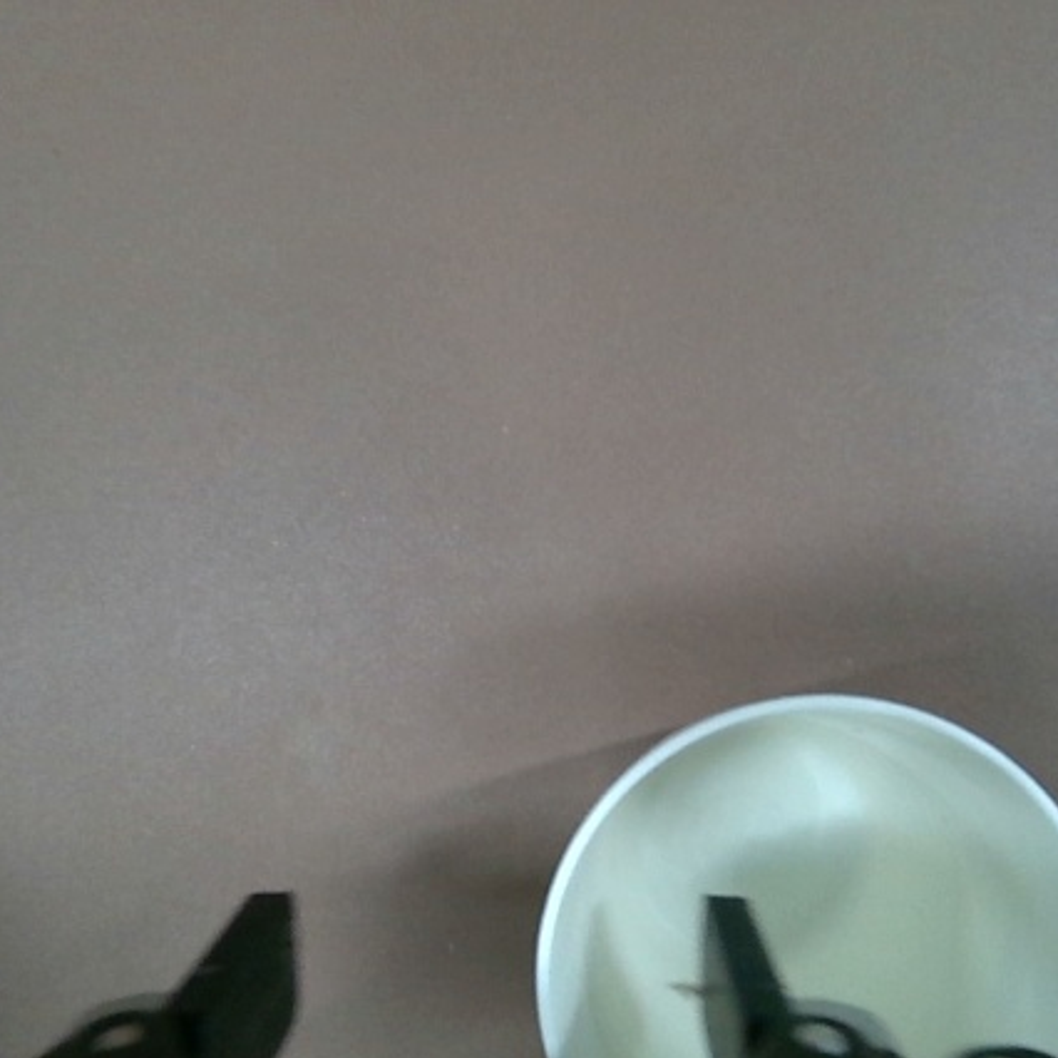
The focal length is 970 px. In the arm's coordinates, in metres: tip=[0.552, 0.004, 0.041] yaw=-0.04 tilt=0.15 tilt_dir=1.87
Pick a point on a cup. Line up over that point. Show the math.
Cup: at (902, 815)
Spot straight below the gripper: (521, 902)
Offset right in the image ≈ 0.079 m
Offset up in the image ≈ 0.021 m
Image right, in the arm's axes = (cos(yaw), sin(yaw)) = (cos(-0.04), sin(-0.04)) = (0.999, -0.040)
Image up, in the arm's axes = (-sin(yaw), cos(yaw)) = (0.040, 0.999)
Move = offset right × image right + offset up × image up = 0.079 × (0.999, -0.040) + 0.021 × (0.040, 0.999) = (0.080, 0.018) m
Target = tip + move = (0.552, 0.004) + (0.080, 0.018) = (0.632, 0.022) m
Distance to move = √(0.080² + 0.018²) = 0.082 m
Lined up before moving (within 0.02 m)? 0.082 ≥ 0.02, so no
